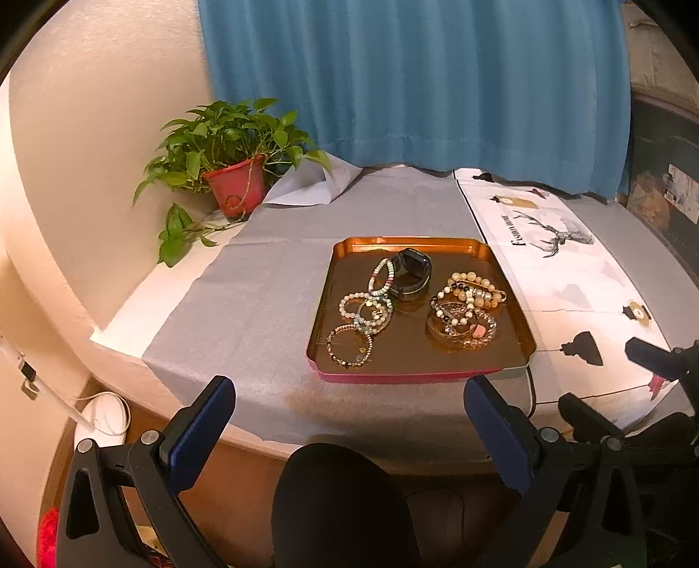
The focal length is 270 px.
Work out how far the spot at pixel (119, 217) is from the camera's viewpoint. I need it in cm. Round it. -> Approx. 40 centimetres
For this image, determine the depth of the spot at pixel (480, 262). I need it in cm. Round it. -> Approx. 39 centimetres
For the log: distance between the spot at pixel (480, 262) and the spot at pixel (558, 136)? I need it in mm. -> Approx. 533 millimetres
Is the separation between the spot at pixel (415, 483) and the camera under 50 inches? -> Yes
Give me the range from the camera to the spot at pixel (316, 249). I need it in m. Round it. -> Approx. 0.47 metres
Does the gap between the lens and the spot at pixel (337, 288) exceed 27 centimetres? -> Yes
